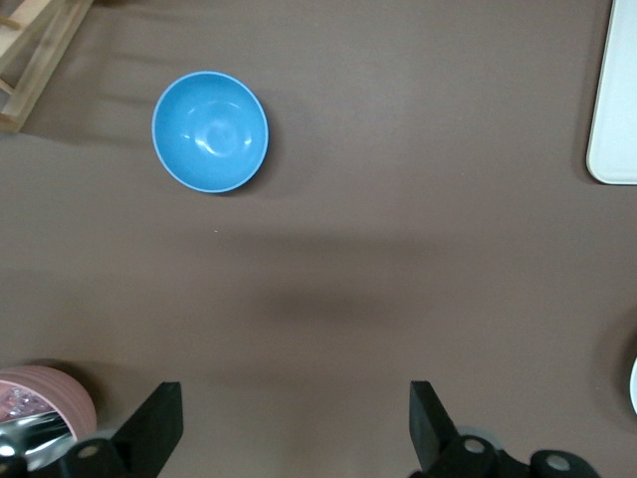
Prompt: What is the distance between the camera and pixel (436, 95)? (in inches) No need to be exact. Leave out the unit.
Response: 19

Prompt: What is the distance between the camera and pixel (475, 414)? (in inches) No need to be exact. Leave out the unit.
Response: 22

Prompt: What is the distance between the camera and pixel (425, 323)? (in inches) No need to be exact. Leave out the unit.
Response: 21

